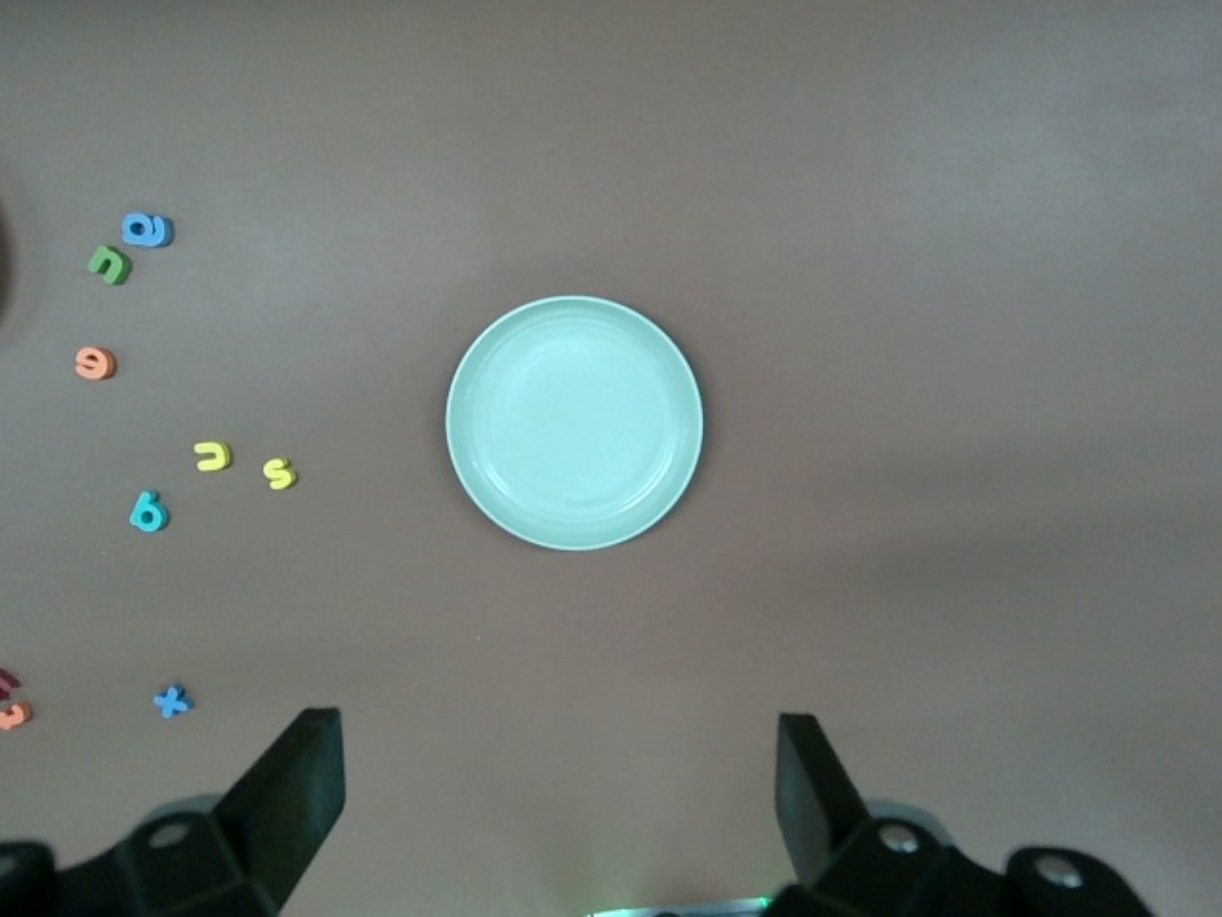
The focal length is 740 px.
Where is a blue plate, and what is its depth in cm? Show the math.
Position in the image: (575, 419)
Endpoints: (447, 423), (701, 423)
Size in pixels = 701 - 447 = 254 px
Actual size: about 19.8 cm
Depth = focal length * actual size / size in pixels = 740 * 19.8 / 254 = 57.7 cm
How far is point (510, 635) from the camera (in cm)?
63.4
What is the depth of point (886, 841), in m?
0.10
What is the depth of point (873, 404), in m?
0.59
